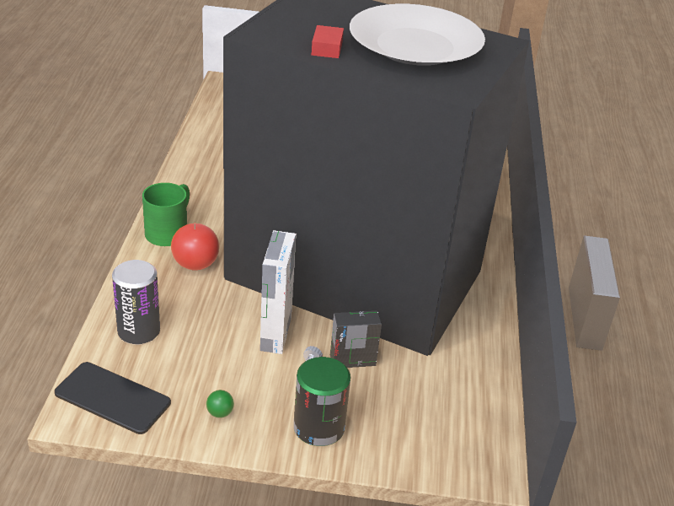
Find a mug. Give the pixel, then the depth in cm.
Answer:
(164,217), 161.9 cm

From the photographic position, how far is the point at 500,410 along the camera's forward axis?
1.40 metres

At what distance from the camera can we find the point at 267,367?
144.0cm

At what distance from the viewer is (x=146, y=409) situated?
134.4cm

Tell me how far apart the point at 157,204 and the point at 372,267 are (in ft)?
1.52

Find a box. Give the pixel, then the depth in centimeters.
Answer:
[277, 291], 138.8 centimeters

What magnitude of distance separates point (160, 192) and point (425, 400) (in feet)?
2.01

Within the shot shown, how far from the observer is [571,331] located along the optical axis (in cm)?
281.0

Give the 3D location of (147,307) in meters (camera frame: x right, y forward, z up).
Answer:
(-0.286, 1.415, -0.082)

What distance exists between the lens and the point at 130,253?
5.364 feet

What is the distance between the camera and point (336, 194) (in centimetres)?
139.1

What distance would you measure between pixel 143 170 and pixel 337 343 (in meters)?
2.07

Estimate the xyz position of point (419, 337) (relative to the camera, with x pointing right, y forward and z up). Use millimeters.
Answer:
(128, 1472, -132)

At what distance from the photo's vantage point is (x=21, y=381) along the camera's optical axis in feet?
8.17

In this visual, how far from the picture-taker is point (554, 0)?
483.8 cm

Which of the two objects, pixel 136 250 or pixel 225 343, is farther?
pixel 136 250

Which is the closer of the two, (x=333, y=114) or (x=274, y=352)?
(x=333, y=114)

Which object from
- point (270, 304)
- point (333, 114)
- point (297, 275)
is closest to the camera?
point (333, 114)

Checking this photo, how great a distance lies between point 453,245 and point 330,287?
9.04 inches
